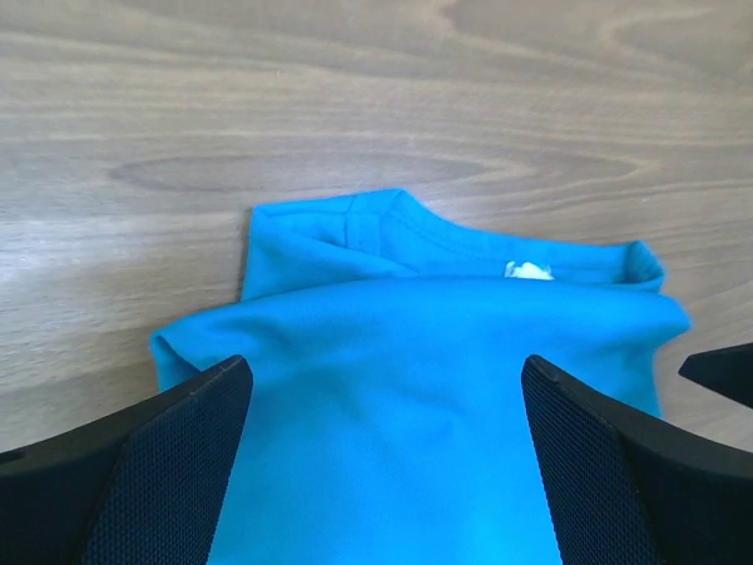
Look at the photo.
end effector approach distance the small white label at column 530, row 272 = 3.4 in
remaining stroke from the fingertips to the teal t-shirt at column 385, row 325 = 1.4 in
